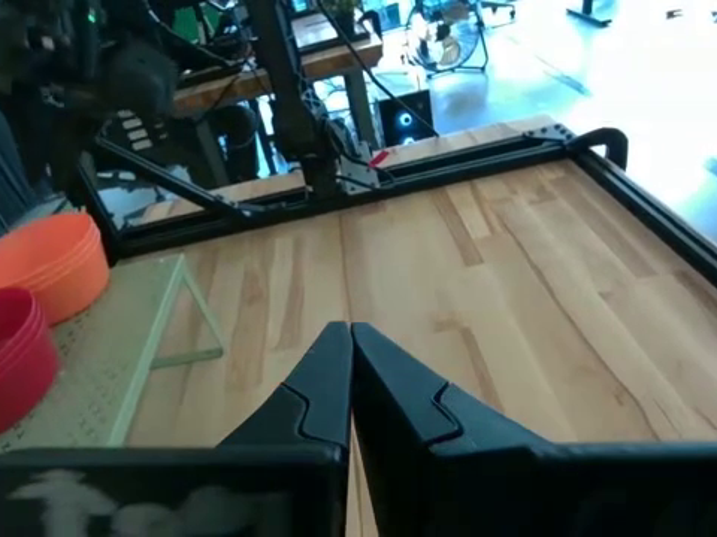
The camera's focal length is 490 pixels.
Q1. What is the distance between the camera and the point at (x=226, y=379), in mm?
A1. 510

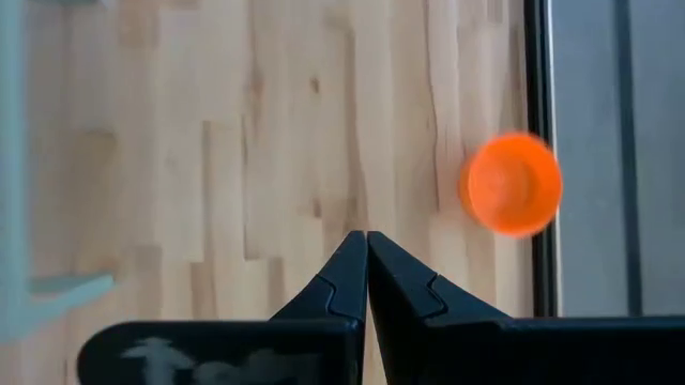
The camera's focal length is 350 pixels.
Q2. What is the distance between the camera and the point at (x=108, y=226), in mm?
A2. 367

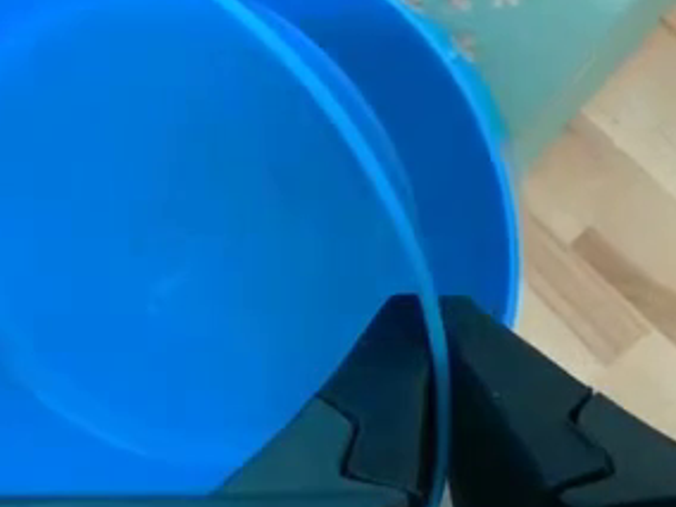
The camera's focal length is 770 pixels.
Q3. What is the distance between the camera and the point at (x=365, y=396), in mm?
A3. 76

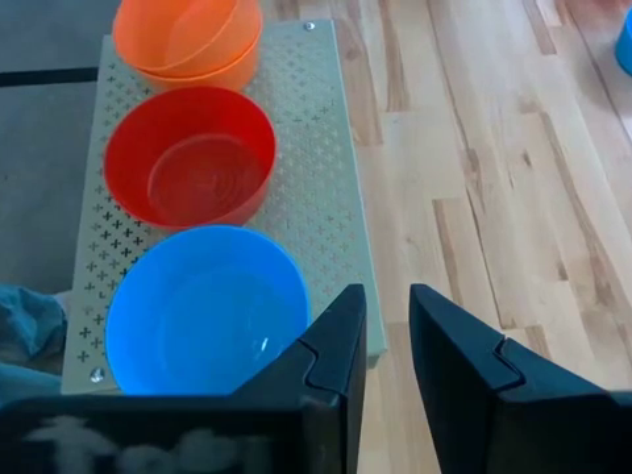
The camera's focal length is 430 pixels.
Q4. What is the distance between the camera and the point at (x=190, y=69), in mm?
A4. 332

